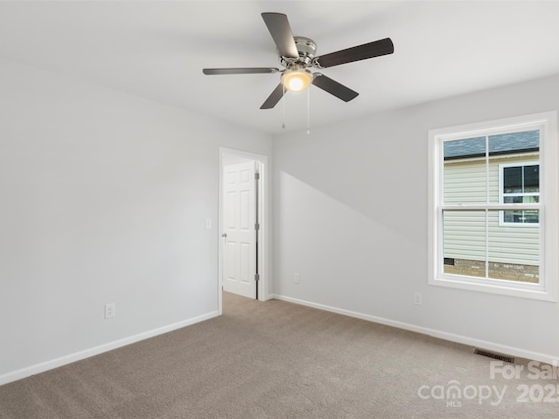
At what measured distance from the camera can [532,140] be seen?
285 centimetres

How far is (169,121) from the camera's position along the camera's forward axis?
3390 millimetres

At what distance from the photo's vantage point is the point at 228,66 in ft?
8.18

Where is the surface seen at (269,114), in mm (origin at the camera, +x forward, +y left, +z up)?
(3667, 117, 1135)

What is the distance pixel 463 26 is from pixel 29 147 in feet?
10.7

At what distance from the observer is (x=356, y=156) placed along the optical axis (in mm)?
3828

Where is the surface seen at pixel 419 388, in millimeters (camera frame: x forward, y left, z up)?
(2308, -1040, -1333)

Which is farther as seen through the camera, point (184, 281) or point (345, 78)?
point (184, 281)

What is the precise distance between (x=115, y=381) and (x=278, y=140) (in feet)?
11.5

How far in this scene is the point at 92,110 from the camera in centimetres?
281

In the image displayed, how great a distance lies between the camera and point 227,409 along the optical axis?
6.73ft

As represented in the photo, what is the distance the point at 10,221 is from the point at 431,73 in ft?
11.7

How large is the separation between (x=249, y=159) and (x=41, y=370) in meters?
3.26

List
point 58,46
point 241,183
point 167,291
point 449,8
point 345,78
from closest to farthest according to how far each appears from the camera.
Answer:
1. point 449,8
2. point 58,46
3. point 345,78
4. point 167,291
5. point 241,183

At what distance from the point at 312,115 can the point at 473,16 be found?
6.60 ft

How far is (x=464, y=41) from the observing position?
2119 mm

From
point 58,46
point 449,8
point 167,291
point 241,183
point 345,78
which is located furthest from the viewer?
point 241,183

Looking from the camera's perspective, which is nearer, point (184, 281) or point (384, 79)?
point (384, 79)

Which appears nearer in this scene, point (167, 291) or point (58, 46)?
point (58, 46)

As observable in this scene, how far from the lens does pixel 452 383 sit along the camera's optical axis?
2.38 m

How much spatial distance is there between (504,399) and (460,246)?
146cm

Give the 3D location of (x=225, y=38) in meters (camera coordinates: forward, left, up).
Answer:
(2.09, 0.37, 1.16)

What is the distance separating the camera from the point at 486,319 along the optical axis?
296cm
